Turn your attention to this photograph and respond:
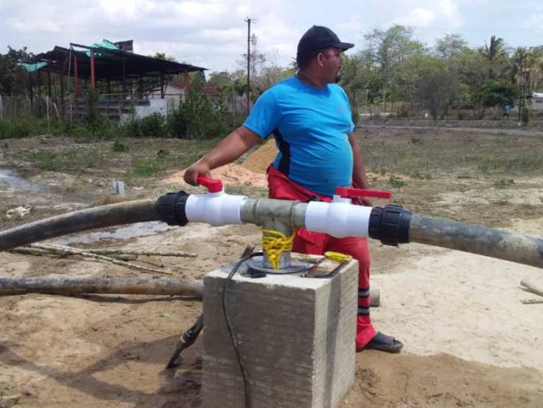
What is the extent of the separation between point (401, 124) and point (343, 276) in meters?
34.0

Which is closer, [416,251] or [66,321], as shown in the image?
[66,321]

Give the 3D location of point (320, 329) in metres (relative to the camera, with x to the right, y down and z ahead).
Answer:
(0.20, 0.51, 2.46)

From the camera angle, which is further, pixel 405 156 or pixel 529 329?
pixel 405 156

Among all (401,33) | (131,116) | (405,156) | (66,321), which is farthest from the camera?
(401,33)

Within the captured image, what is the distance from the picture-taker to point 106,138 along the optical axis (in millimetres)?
24060

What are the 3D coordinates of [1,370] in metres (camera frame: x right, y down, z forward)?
(-1.50, 0.92, 3.30)

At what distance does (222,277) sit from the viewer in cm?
252

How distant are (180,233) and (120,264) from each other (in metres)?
1.71

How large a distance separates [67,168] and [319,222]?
1221 cm

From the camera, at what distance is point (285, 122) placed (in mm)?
2970

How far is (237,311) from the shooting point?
2508mm

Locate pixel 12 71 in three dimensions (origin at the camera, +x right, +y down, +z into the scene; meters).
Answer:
(-14.51, -7.41, 33.26)

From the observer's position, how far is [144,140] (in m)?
23.6

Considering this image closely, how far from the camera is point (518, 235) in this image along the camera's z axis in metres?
2.26

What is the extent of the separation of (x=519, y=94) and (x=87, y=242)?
123 feet

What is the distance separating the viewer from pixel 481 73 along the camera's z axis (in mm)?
45818

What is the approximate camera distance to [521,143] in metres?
21.5

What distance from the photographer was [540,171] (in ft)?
44.8

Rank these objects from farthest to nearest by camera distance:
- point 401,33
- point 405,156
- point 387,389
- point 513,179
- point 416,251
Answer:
point 401,33 > point 405,156 > point 513,179 > point 416,251 > point 387,389

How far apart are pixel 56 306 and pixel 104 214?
4.77 ft

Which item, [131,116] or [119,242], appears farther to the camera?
[131,116]

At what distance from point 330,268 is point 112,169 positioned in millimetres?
12129
